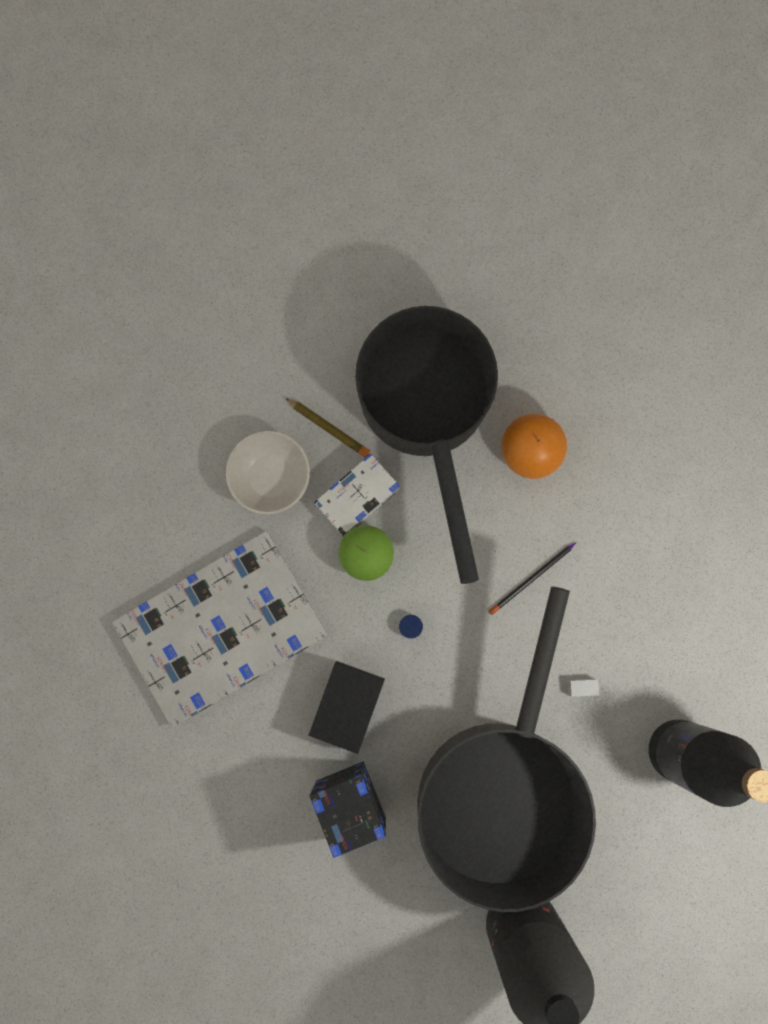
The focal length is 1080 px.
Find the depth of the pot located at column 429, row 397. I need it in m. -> 1.38
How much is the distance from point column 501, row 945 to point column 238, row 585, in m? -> 0.52
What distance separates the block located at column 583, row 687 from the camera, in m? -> 1.32
